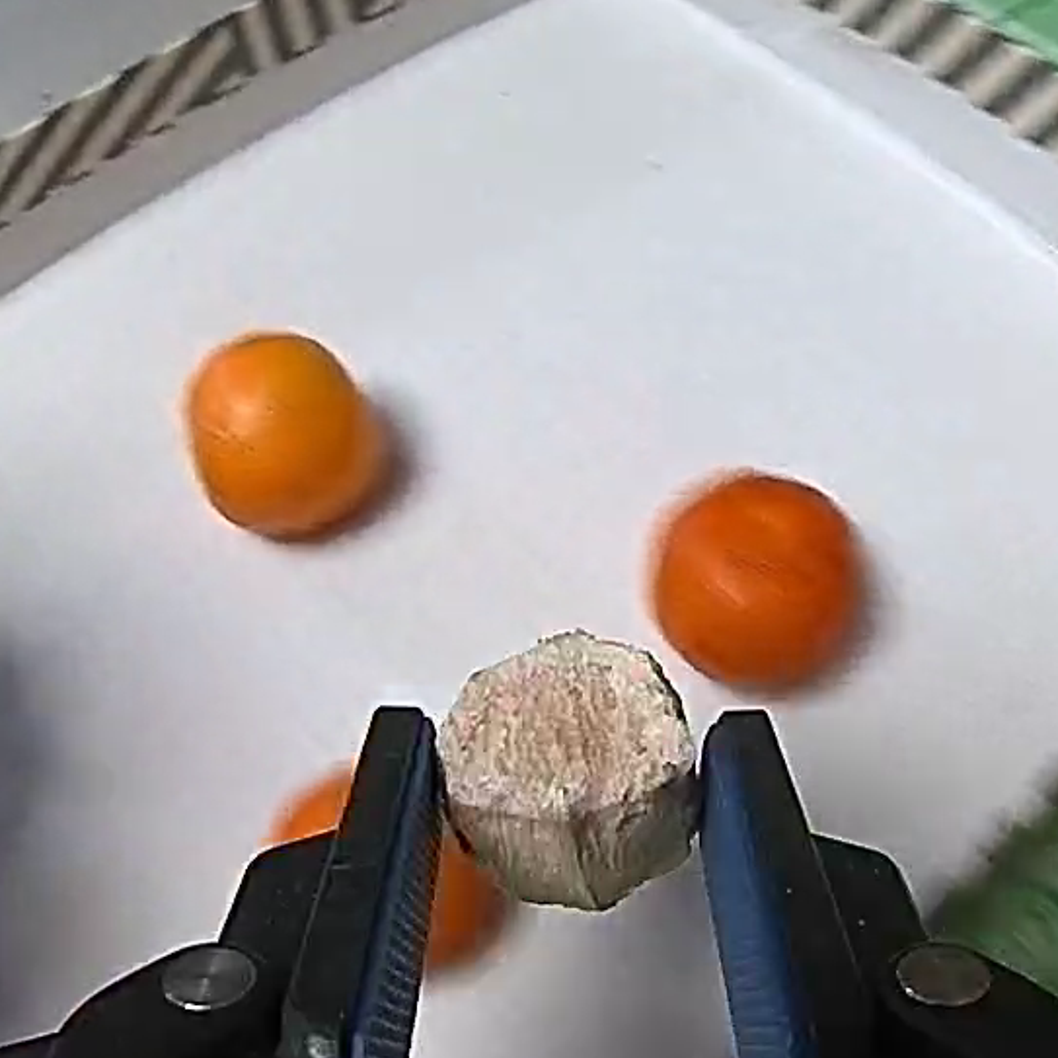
Measuring each object's horizontal distance from the right edge of the image, which is closer, the similar beige chunk or the orange at pixel x=758, y=583? The orange.
Suppose someone mistakenly exchanged the positions of the orange at pixel x=758, y=583 and the similar beige chunk. Would the orange at pixel x=758, y=583 end up on the right or left of the similar beige chunk from this camera's view? Left.
If the camera faces along -z, as in OpenGL, which would have the larger z coordinate, the similar beige chunk or the orange at pixel x=758, y=583? The similar beige chunk.
Reading the picture downward from its upper edge, which comes last, the similar beige chunk or the orange at pixel x=758, y=583? The similar beige chunk.
